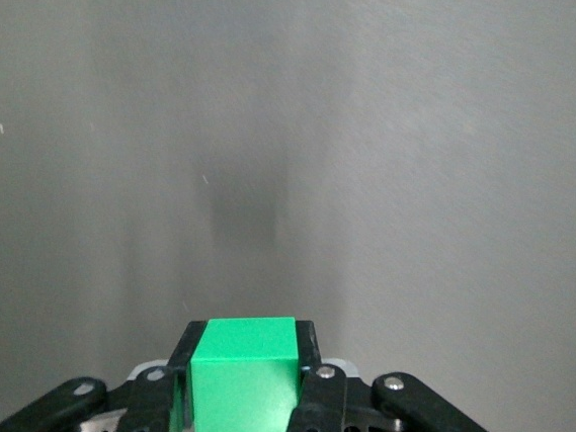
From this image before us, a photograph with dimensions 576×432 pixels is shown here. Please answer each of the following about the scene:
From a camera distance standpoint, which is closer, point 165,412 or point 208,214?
point 165,412

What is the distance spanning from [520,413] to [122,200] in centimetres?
25.7

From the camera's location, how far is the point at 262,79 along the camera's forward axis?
0.691ft

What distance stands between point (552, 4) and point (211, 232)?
0.211 meters

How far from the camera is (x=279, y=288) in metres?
0.223

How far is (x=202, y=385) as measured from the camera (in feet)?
0.409

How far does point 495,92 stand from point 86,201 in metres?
0.232

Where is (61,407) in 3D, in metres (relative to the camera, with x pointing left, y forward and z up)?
(0.059, 0.100, -0.050)

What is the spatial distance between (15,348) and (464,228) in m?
0.275

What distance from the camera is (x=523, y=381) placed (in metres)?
0.224

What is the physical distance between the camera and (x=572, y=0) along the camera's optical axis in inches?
7.79

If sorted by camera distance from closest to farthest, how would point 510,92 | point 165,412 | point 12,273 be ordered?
1. point 165,412
2. point 510,92
3. point 12,273

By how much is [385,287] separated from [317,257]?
1.64 inches

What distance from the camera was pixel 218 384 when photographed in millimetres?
125

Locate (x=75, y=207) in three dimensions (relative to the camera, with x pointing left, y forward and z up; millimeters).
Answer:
(124, 223, 5)

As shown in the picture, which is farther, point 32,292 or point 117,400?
point 32,292

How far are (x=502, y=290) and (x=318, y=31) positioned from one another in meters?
0.172

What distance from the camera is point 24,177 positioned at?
22.2cm

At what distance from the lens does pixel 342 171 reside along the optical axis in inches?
8.46

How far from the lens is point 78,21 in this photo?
21.0 centimetres

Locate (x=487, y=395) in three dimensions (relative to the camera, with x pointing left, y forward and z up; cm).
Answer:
(-11.3, 22.6, -10.2)

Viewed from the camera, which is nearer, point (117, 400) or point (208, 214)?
point (117, 400)

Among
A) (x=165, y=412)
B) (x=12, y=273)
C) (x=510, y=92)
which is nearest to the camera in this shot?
(x=165, y=412)
